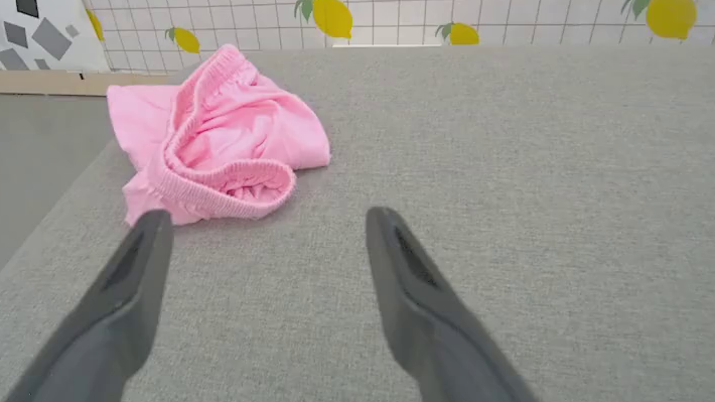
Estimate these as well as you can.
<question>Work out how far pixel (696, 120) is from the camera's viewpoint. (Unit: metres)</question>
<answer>roughly 0.380 m</answer>
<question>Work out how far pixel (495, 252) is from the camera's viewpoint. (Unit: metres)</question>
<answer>roughly 0.290 m</answer>
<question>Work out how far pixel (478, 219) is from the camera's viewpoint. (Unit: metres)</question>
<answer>roughly 0.308 m</answer>
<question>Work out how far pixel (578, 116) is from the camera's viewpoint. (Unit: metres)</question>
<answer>roughly 0.387 m</answer>
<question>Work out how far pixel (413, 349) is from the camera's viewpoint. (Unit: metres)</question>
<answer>roughly 0.087 m</answer>
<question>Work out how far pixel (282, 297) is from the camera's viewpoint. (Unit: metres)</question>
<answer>roughly 0.271 m</answer>
